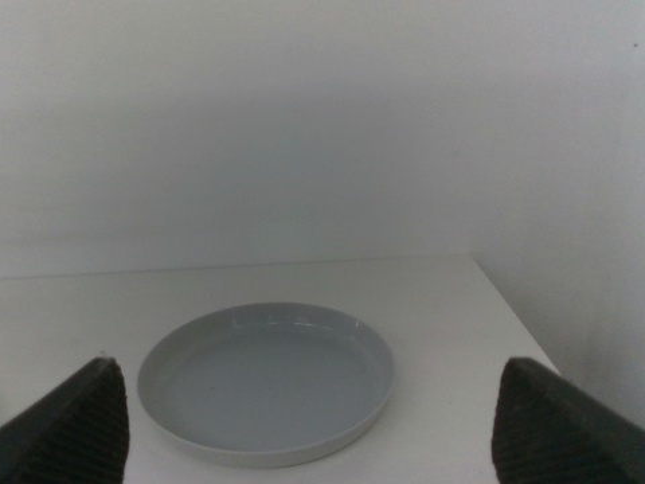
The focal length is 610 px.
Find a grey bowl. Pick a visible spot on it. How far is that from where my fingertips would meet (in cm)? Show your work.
Where the fingertips would meet: at (313, 402), depth ≈ 11.9 cm
Grey bowl: at (269, 382), depth ≈ 45.7 cm
Ahead = object depth − fingertip depth = 45.7 − 11.9 = 33.8 cm
Right of the fingertips ≈ -1.4 cm
Down from the fingertips ≈ 7.5 cm
Total distance = √(ahead² + right² + down²) = √(33.8² + (-1.4)² + 7.5²) = 34.7 cm
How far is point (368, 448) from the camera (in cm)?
39.3
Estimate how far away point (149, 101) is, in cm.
60.2
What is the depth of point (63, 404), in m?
0.094
